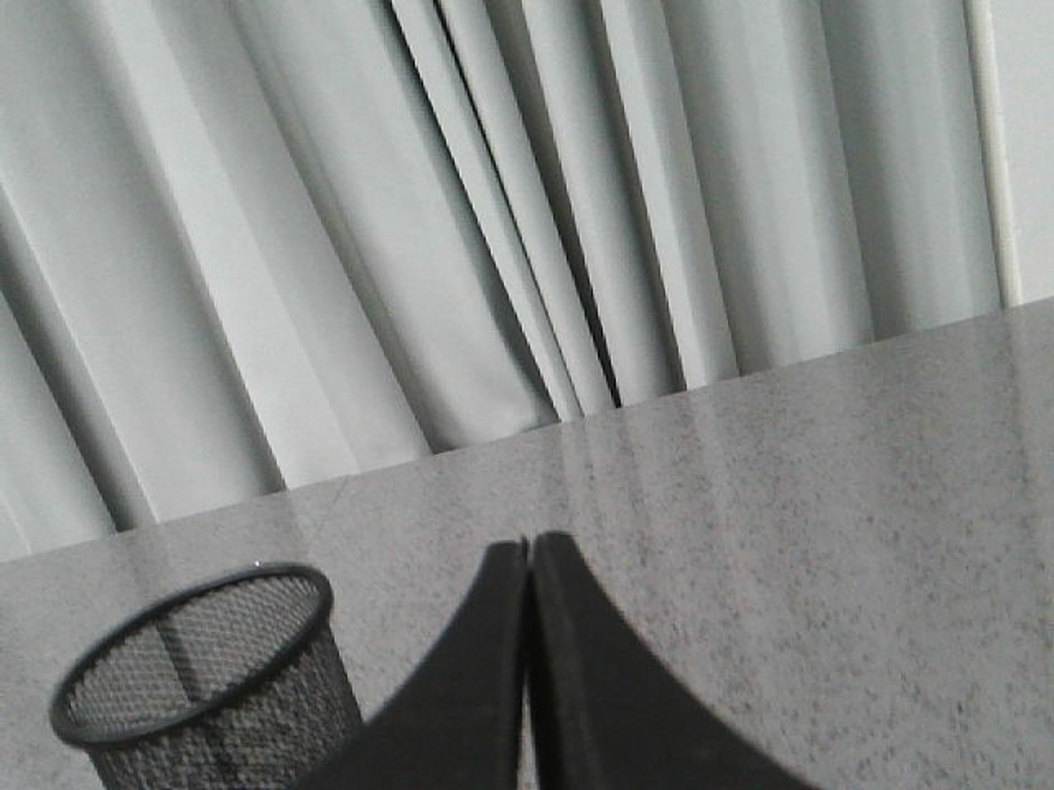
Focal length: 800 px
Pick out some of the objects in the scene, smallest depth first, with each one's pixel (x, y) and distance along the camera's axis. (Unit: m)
1. black mesh pen holder: [302, 718]; 0.250 m
2. white curtain: [251, 247]; 0.642 m

